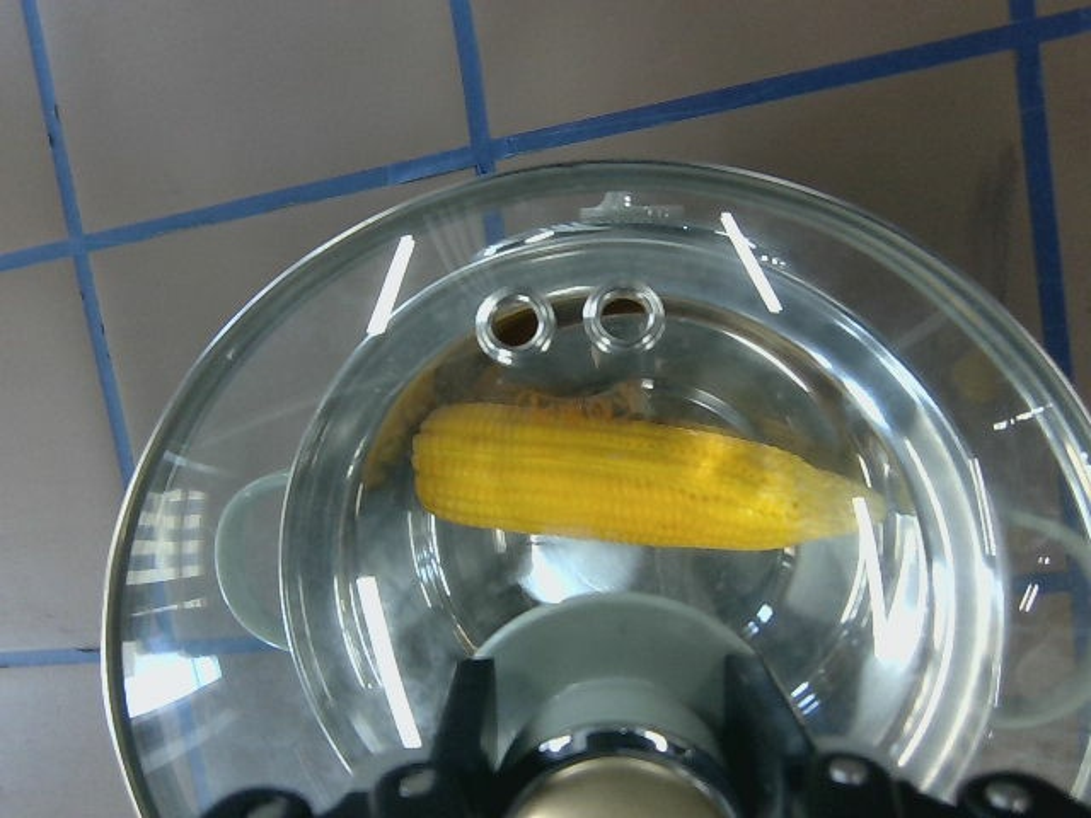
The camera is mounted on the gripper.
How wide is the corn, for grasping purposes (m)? 0.040
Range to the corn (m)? 0.264
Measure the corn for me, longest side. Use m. 0.151
